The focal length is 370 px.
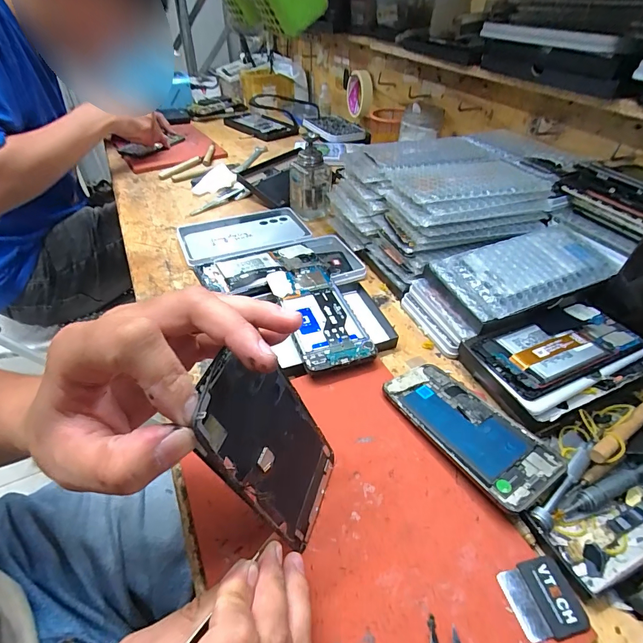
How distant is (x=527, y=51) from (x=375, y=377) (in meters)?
0.389

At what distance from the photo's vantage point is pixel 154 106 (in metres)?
0.857

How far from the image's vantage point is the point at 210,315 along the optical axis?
0.571 ft

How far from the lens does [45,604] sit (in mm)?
328

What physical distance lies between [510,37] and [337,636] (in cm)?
56.3

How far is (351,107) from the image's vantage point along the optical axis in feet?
2.871

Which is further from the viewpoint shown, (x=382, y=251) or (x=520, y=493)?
(x=382, y=251)

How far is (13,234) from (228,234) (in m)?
0.429

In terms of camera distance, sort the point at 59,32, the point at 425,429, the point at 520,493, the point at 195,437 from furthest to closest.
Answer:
1. the point at 59,32
2. the point at 425,429
3. the point at 520,493
4. the point at 195,437

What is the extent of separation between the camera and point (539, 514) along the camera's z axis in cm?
26.0

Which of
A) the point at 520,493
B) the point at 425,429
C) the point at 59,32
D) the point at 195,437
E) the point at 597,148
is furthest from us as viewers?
the point at 59,32

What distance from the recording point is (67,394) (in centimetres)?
16.8

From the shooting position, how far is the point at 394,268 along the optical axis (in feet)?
1.496

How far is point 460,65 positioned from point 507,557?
57.7 centimetres

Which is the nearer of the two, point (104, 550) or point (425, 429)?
point (425, 429)

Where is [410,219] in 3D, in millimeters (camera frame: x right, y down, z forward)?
(97, -112, 408)

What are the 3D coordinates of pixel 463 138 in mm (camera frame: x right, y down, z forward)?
(196, -253, 518)

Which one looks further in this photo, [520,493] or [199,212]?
[199,212]

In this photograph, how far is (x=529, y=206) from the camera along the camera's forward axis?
42.1 cm

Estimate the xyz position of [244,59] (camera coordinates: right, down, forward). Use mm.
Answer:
(-215, -724, 1033)

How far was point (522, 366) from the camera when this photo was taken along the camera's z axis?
333 millimetres

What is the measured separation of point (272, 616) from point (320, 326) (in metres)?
0.251

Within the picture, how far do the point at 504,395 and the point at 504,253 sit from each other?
152mm
